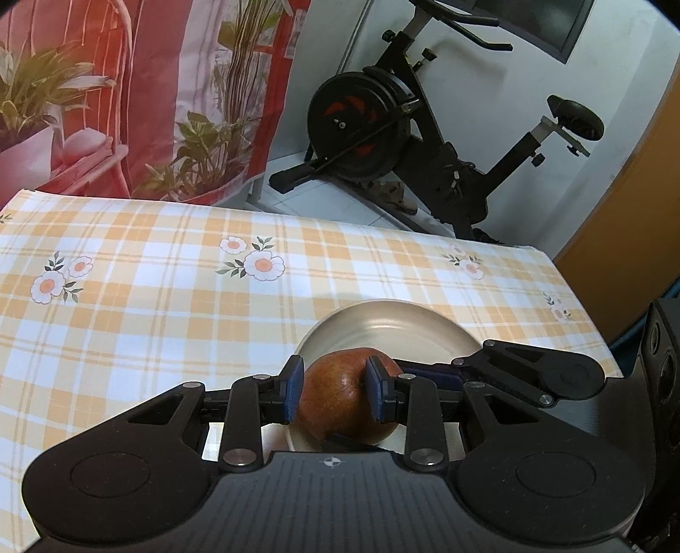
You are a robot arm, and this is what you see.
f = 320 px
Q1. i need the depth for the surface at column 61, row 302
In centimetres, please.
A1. around 19.6 centimetres

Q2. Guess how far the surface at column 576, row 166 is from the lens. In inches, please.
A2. around 36.7 inches

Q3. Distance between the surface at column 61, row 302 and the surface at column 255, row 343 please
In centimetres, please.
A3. around 17.8 centimetres

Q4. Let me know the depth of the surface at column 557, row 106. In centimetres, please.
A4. around 66.4 centimetres

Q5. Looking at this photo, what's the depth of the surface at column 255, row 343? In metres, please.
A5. around 0.238 metres

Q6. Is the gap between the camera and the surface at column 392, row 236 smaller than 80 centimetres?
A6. yes

